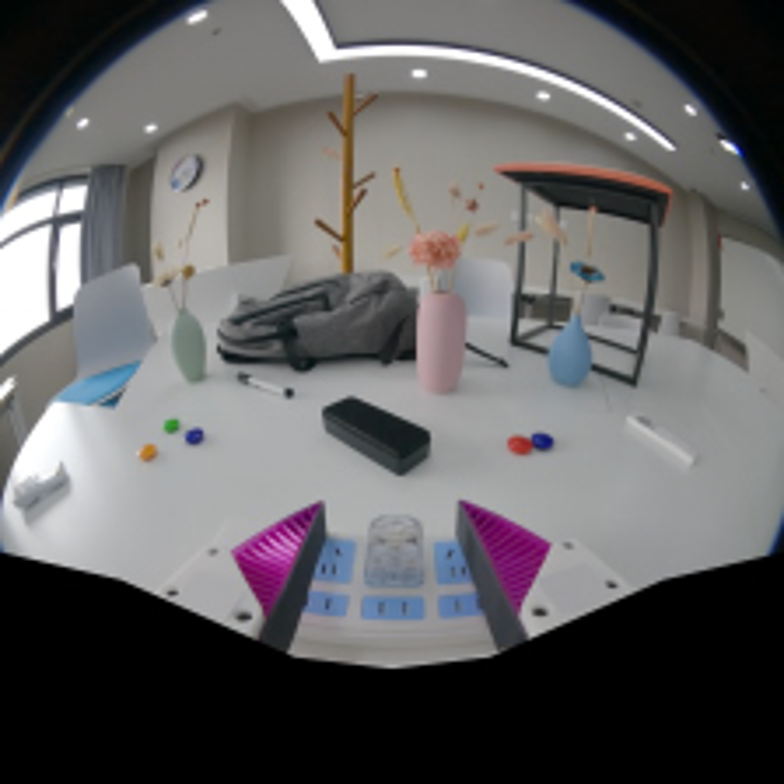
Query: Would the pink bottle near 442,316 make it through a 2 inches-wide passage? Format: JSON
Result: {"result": false}
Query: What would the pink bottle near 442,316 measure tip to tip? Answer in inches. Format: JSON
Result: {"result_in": 5.7}
